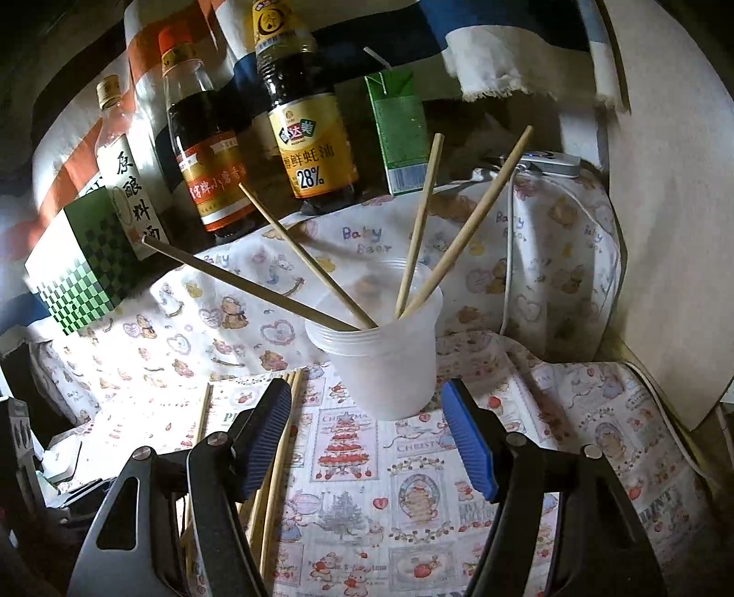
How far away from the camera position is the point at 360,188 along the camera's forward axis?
23.0 centimetres

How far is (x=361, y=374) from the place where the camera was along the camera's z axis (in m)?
0.18

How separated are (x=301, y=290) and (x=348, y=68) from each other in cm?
22.1

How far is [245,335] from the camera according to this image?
0.27 metres

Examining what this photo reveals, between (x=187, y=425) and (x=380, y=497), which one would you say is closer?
(x=380, y=497)

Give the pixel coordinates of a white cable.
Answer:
(509,256)

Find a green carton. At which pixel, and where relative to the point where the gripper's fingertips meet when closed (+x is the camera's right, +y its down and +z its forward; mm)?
(399, 133), offset (24, -175, 61)

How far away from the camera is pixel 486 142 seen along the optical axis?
25.5 centimetres

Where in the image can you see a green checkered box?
[77, 280]

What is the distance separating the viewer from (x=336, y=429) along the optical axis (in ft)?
0.73

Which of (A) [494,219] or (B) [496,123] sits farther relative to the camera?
(B) [496,123]

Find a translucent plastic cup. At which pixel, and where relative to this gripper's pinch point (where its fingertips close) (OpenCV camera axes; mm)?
[380, 353], offset (7, -10, 36)

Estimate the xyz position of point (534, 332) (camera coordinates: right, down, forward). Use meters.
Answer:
(0.177, 0.024, 0.259)

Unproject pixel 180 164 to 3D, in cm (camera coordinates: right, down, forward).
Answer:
(-17.4, -13.5, 19.4)

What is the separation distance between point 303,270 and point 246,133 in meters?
0.15

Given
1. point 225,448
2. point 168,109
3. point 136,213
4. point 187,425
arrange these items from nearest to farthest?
point 225,448, point 168,109, point 136,213, point 187,425

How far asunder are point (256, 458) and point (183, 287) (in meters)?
0.22

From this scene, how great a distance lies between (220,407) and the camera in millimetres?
268

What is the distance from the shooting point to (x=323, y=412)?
0.24 meters

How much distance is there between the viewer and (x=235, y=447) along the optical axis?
0.232 ft

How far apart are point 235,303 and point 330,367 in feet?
0.38
